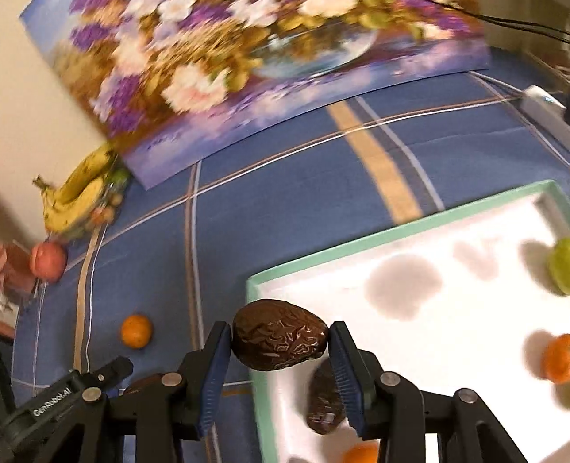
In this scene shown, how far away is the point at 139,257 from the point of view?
31.0 cm

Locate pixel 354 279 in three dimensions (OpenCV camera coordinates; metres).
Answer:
(0.055, 0.037, 0.206)

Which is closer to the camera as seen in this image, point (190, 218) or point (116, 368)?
point (116, 368)

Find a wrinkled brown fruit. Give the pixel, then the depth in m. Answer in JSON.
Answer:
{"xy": [279, 341], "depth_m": 0.106}

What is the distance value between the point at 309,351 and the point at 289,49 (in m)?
0.324

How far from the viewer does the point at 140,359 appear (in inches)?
9.26

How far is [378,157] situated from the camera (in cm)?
25.5

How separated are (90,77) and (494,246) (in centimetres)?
48.6

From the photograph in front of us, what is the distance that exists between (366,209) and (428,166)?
8.0 centimetres

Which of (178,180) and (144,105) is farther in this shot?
(178,180)

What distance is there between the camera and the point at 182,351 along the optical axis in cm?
22.5

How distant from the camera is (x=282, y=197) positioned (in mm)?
273

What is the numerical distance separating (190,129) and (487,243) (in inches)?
14.28

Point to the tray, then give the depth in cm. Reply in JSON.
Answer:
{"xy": [411, 228], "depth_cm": 18.8}

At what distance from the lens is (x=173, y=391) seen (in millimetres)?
61

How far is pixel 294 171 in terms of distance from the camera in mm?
286

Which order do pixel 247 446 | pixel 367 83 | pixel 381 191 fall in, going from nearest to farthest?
pixel 247 446
pixel 381 191
pixel 367 83

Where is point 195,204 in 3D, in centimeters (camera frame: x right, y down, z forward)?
(-10.7, -3.4, 31.7)

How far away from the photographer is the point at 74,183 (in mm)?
350
